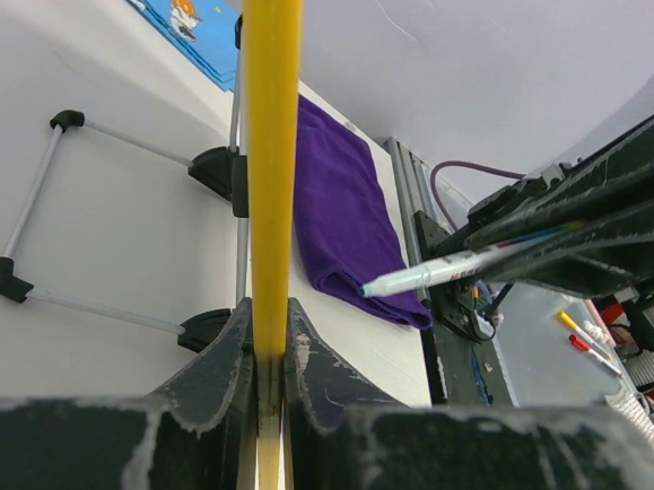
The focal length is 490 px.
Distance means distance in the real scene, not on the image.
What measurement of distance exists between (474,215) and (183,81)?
355 millimetres

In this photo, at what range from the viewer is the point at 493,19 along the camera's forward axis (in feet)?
2.363

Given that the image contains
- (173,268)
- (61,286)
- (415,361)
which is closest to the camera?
(61,286)

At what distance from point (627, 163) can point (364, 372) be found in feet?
0.778

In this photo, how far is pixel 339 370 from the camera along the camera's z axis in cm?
8.8

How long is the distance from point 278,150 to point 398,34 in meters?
0.733

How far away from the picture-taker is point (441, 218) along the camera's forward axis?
0.756 m

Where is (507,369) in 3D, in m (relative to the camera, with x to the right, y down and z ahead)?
(0.203, 0.142, 0.575)

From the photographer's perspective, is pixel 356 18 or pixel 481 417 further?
pixel 356 18

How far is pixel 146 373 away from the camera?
0.249 metres

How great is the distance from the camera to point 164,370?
258 mm

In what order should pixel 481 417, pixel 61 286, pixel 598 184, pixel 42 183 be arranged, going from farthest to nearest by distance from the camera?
pixel 42 183, pixel 61 286, pixel 598 184, pixel 481 417

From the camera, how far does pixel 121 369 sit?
240mm

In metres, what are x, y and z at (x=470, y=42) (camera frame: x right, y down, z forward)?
(0.209, -0.299, 0.740)

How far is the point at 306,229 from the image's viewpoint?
42.4 cm

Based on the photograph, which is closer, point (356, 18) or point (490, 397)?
point (490, 397)

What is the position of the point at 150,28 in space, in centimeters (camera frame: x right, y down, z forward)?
(-17.9, -22.0, 47.7)

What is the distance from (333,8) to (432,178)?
1.016ft

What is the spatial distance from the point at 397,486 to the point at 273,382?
68 millimetres

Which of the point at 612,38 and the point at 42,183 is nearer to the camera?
the point at 42,183

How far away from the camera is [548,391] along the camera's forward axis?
62.3cm

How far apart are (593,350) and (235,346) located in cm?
86.8

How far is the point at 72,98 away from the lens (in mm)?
333
